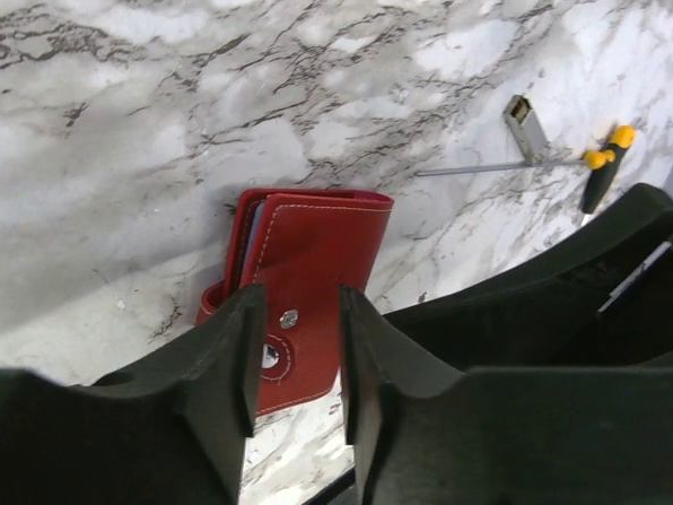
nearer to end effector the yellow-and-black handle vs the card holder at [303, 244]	the card holder
